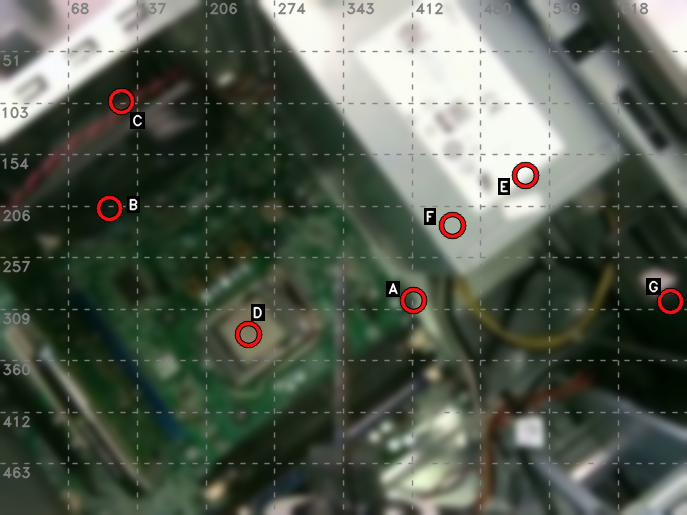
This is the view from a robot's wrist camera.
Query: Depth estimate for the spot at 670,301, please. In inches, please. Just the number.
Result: 11.3
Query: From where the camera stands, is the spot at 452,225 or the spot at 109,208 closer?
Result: spot at 452,225
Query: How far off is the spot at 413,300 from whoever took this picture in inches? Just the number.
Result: 14.5
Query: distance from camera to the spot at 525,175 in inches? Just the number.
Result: 8.6
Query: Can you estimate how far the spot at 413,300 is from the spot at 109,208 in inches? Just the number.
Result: 7.5
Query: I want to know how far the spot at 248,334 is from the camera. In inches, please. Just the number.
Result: 13.6
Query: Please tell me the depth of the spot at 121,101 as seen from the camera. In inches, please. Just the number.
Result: 8.2
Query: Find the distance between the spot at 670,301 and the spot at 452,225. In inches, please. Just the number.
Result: 5.6
